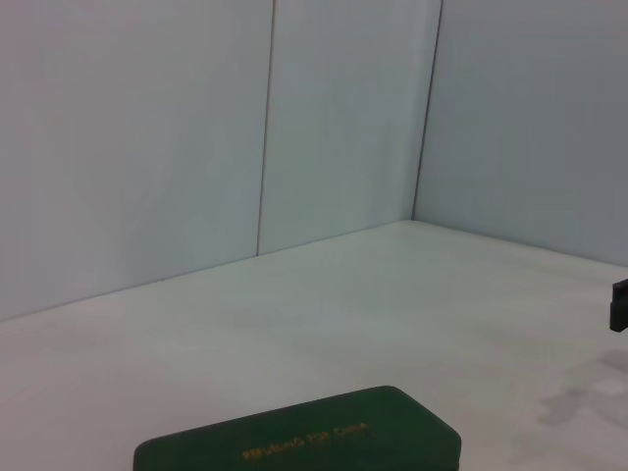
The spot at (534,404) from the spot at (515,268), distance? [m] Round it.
0.37
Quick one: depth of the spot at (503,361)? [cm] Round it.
49
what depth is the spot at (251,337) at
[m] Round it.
0.49
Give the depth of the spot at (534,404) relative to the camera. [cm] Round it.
42
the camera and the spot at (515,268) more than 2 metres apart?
No.
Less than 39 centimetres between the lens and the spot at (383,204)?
No.
